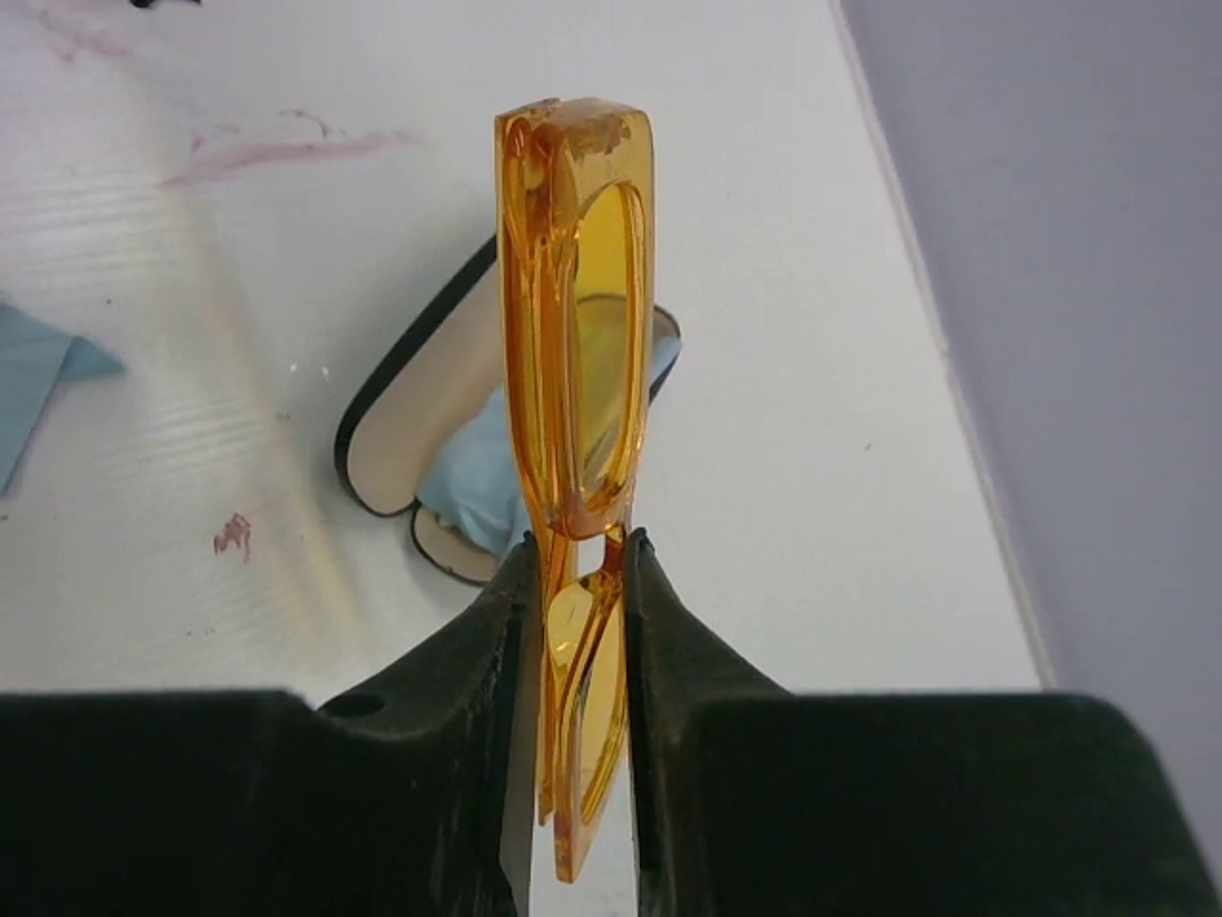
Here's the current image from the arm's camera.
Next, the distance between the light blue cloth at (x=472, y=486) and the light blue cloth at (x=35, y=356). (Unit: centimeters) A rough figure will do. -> 16cm.
